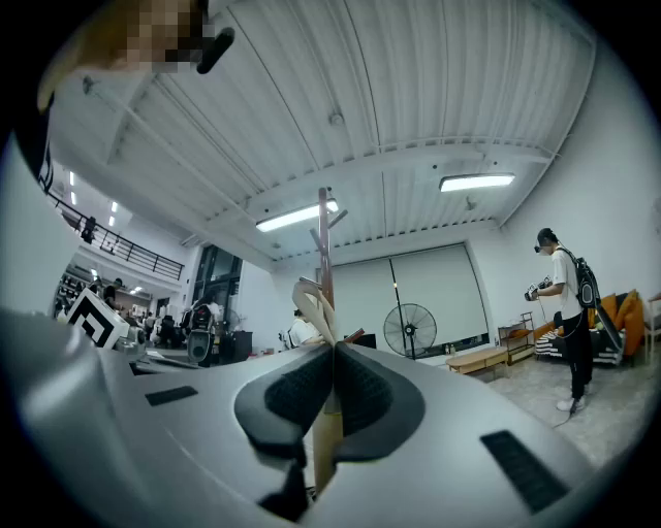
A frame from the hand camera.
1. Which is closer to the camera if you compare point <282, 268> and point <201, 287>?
point <282, 268>
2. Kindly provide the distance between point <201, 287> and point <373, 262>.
7.38 m
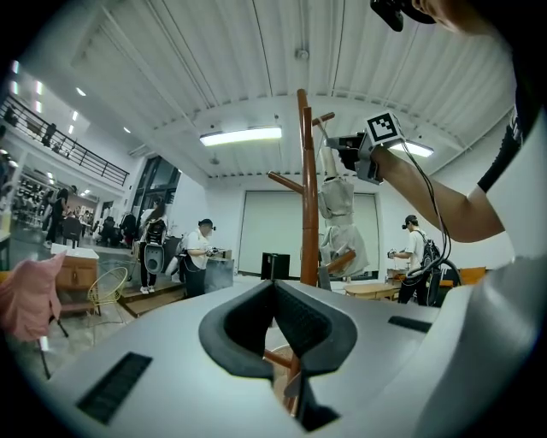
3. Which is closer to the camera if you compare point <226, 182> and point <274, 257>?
point <274, 257>
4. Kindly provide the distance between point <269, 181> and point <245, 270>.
2.67 m
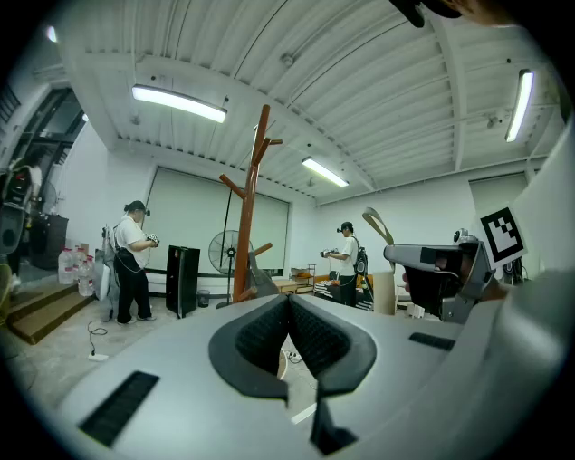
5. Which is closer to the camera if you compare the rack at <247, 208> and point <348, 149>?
the rack at <247, 208>
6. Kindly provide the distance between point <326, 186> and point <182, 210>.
4.02 m
